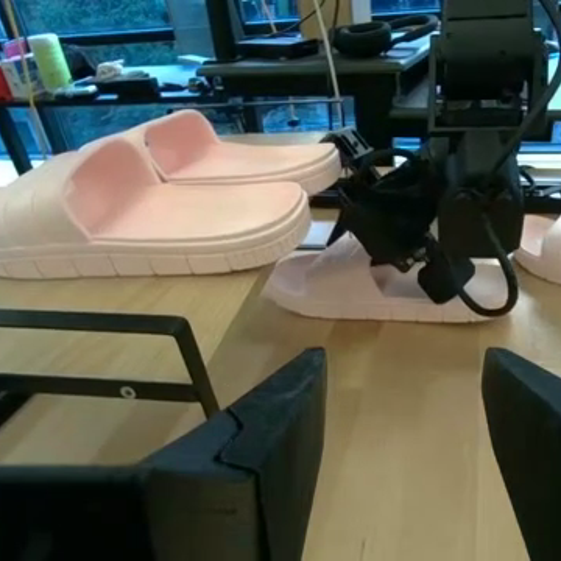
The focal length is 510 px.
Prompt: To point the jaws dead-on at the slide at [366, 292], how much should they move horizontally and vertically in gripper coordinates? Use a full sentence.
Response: The in-plane displacement from the gripper axis to the slide at [366, 292] amounts to 0.001 m to the right and 0.124 m down.

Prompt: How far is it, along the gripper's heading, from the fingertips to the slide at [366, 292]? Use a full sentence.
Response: Measured along the approach axis, the fingertips are short of the slide at [366, 292] by 0.379 m.

